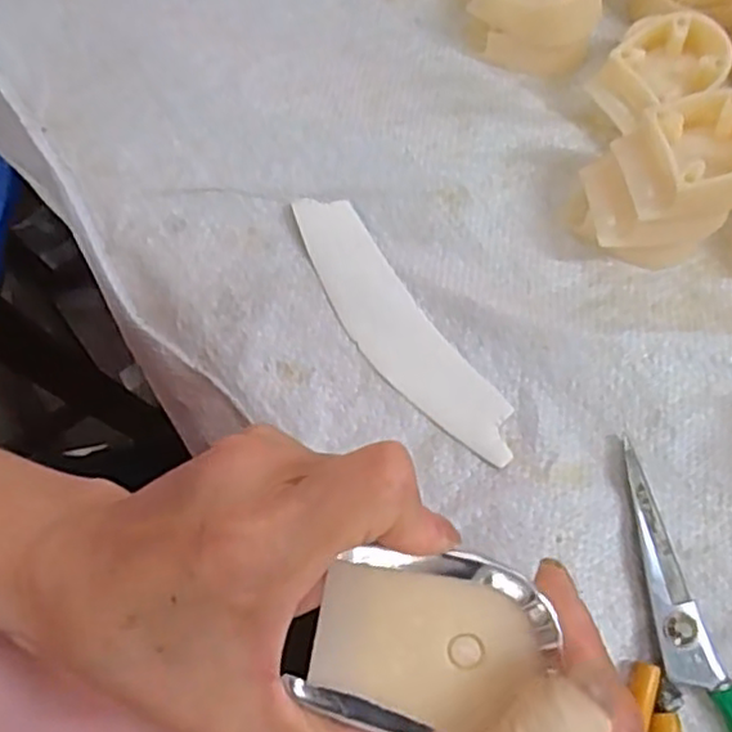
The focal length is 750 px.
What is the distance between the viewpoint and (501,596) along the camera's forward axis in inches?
7.74

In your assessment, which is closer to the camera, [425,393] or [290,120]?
[425,393]

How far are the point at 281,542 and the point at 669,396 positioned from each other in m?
0.213

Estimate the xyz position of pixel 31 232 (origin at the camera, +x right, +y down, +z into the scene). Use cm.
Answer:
(-51.3, -20.6, 117.4)

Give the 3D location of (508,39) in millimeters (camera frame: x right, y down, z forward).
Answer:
(74, -169, 384)

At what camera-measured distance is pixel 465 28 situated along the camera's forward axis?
0.402 metres

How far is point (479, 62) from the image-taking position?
1.299 feet

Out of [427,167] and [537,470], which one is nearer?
[537,470]

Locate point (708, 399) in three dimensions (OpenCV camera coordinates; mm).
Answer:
(148, 14, 320)

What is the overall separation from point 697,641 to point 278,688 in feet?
0.563

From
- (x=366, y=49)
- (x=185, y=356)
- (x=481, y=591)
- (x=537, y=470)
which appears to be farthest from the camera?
(x=366, y=49)

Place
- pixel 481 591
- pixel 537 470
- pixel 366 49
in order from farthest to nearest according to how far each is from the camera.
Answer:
pixel 366 49 > pixel 537 470 > pixel 481 591

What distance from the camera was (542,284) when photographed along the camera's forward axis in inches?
13.63

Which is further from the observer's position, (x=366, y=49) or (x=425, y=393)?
(x=366, y=49)

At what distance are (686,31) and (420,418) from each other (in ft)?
0.750

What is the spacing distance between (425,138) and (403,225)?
4.6 centimetres

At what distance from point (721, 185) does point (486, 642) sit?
0.210 meters

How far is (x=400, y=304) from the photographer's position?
343 millimetres

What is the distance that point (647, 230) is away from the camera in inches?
12.70

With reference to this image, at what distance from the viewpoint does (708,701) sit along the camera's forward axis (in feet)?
0.907

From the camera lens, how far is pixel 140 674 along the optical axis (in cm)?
19.0

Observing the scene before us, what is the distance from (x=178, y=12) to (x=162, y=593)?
1.082 feet

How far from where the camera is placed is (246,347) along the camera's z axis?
1.111 ft
